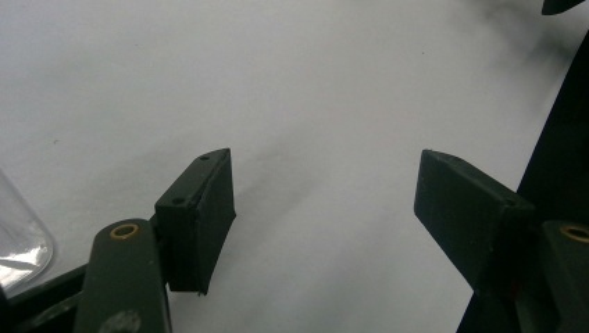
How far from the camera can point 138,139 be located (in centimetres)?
13.1

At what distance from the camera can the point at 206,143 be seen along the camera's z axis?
14.1 centimetres

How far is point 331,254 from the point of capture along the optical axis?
143 mm

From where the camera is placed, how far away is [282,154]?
0.501 feet

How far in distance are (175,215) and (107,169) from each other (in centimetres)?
7.4

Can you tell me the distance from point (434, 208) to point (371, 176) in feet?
0.248

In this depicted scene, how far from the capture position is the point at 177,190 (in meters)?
0.074

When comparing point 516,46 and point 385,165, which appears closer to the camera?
point 385,165

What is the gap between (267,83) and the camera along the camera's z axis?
0.541 ft

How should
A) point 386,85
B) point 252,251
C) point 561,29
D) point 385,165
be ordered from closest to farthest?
point 252,251, point 385,165, point 386,85, point 561,29

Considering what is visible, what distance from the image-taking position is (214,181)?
3.25 inches

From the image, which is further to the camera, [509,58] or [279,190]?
[509,58]

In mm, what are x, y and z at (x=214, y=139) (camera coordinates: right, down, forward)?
(-38, -13, 143)

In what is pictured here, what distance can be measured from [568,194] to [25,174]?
0.320 m

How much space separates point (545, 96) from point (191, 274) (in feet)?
1.087

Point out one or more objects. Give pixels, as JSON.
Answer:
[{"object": "clear tray", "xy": [20, 240]}]

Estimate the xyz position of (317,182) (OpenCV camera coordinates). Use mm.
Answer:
(12, 8, 154)

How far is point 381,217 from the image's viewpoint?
6.33 inches
